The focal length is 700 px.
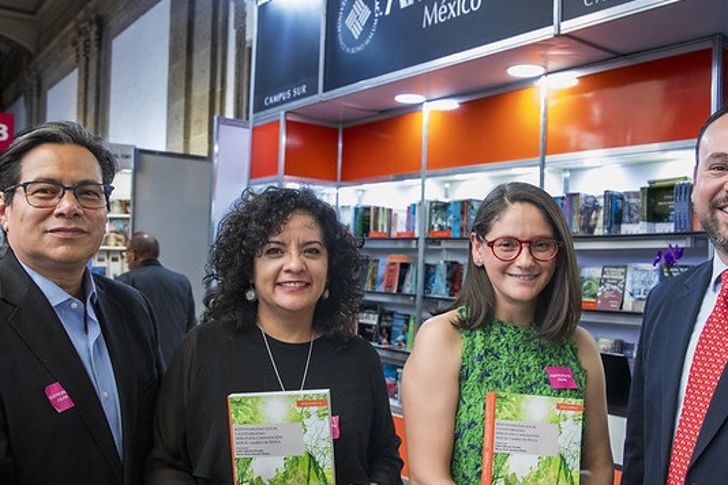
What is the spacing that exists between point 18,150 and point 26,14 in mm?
18234

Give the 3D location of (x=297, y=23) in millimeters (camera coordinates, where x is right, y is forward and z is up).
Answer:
(-507, 5511, 1690)

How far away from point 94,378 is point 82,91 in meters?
13.5

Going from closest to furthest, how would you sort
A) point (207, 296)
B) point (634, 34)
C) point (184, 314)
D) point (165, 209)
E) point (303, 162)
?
point (207, 296), point (634, 34), point (184, 314), point (303, 162), point (165, 209)

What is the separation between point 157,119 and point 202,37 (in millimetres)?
1745

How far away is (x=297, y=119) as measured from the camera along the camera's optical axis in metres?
5.79

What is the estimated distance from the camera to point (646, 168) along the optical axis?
4.00 meters

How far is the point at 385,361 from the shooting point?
18.0 feet

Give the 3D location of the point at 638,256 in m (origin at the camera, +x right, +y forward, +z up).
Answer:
(1.55, 3.90, -0.08)

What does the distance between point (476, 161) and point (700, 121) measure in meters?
1.57

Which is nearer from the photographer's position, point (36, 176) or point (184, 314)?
point (36, 176)

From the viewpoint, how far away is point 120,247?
365 inches

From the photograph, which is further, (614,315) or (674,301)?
(614,315)

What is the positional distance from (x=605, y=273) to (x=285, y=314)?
284cm

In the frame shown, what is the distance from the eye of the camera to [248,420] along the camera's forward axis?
1.47 meters

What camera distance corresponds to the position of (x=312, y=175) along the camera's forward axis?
5.90m

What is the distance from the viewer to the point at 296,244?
1.65m

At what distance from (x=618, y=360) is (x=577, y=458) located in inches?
82.8

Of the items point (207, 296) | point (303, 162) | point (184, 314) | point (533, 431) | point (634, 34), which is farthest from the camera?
point (303, 162)

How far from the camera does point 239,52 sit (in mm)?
8368

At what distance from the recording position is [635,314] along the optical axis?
12.5ft

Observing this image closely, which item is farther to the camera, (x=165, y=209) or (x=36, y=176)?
(x=165, y=209)

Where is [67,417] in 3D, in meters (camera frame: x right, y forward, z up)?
(-0.57, 1.38, -0.34)
